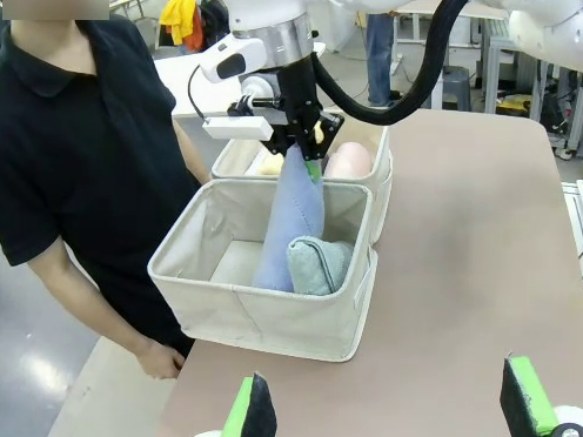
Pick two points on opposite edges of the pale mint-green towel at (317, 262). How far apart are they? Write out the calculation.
Real span ≈ 6.8 cm
Opposite edges: (312, 294), (321, 240)
Span in pixels = √((321 − 312)² + (294 − 240)²) = 55 px
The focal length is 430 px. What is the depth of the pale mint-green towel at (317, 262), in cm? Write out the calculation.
Depth = focal length × real span / span in pixels = 430 × 6.8 / 55 = 53.2 cm
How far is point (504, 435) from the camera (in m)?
0.48
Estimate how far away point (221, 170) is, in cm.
71.7
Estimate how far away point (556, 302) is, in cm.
60.6
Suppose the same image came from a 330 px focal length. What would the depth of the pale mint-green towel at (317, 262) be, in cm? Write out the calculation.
Depth = focal length × real span / span in pixels = 330 × 6.8 / 55 = 40.8 cm
